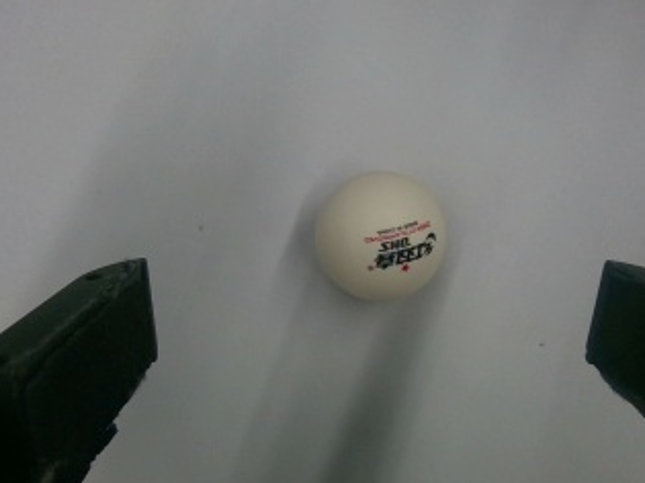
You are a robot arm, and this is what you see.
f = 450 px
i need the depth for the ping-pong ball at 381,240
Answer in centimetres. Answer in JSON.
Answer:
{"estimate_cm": 12.2}
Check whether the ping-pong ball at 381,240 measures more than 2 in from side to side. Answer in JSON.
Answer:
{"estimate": false}
